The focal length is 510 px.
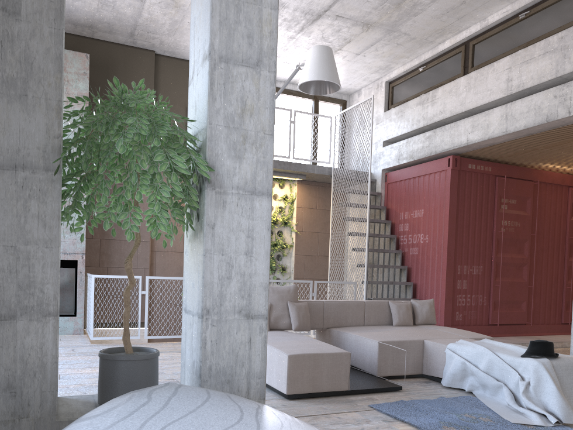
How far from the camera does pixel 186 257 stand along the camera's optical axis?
327 cm

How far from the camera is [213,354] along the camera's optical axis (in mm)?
2854

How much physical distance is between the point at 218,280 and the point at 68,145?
105 centimetres

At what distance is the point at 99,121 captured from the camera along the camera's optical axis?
111 inches

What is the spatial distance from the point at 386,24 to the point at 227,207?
22.0ft

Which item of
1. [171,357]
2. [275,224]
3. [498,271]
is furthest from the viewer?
[275,224]

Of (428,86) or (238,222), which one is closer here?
(238,222)

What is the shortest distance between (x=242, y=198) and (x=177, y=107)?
7.65 metres

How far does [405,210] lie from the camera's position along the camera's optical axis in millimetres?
9861

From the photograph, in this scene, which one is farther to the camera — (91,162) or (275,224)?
(275,224)

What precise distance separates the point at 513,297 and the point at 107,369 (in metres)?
8.28

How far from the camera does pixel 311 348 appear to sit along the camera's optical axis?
474cm

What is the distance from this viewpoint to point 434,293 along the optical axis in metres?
8.87

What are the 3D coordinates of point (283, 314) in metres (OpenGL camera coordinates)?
(-0.04, -1.17, -5.98)

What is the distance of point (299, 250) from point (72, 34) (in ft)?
18.8

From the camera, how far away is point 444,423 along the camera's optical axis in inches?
148

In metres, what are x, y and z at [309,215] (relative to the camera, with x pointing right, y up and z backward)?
(0.49, -0.01, -11.08)

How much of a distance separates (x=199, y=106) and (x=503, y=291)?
7681mm

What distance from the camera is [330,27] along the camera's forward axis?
29.0 ft

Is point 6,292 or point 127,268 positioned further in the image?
point 127,268

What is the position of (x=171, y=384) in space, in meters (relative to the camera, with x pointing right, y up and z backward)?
(-0.52, -0.76, -2.25)

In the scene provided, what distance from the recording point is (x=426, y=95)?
31.1ft

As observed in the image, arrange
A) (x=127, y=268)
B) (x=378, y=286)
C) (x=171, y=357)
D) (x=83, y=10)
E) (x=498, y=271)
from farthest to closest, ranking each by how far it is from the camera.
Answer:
1. (x=378, y=286)
2. (x=498, y=271)
3. (x=83, y=10)
4. (x=171, y=357)
5. (x=127, y=268)
